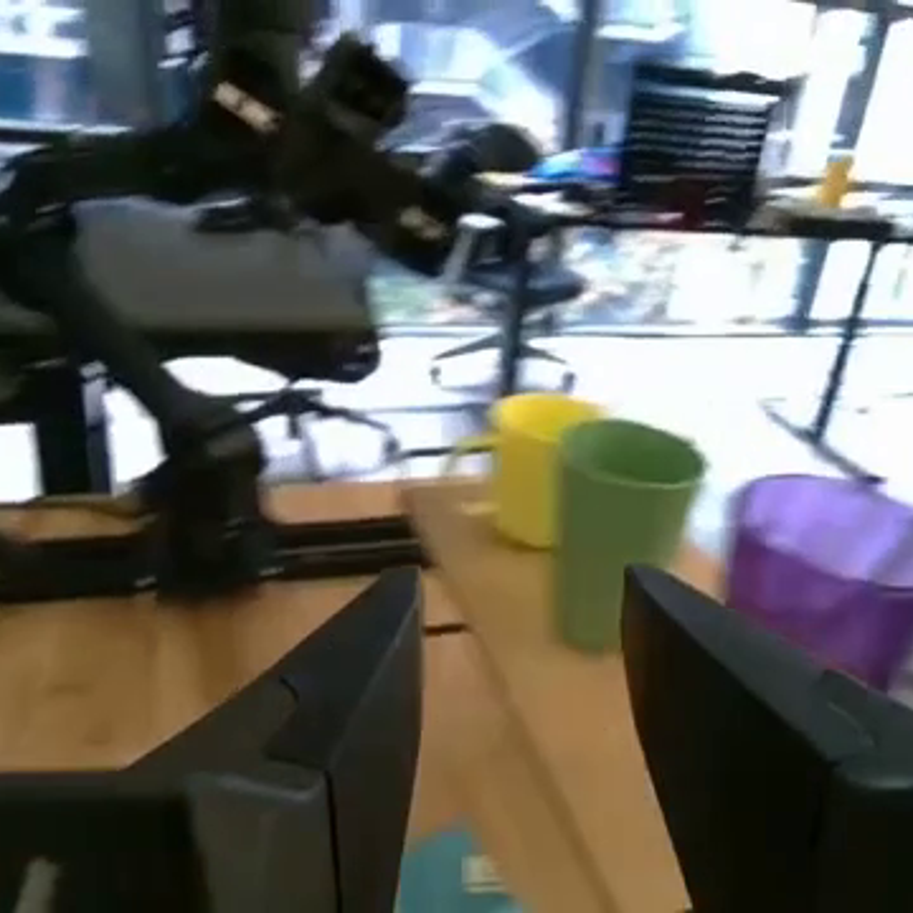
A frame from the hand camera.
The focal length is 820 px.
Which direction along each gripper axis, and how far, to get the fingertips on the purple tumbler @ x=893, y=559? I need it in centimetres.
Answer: 17.6 cm right, 10.7 cm down, 21.5 cm forward.
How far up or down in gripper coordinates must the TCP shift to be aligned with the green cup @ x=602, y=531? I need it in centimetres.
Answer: 13.9 cm down.
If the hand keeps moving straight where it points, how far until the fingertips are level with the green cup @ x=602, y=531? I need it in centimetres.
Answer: 31.2 cm.
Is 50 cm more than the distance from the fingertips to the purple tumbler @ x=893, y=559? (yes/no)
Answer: Yes.
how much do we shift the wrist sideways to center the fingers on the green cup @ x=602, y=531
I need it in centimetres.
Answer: 6.9 cm right.
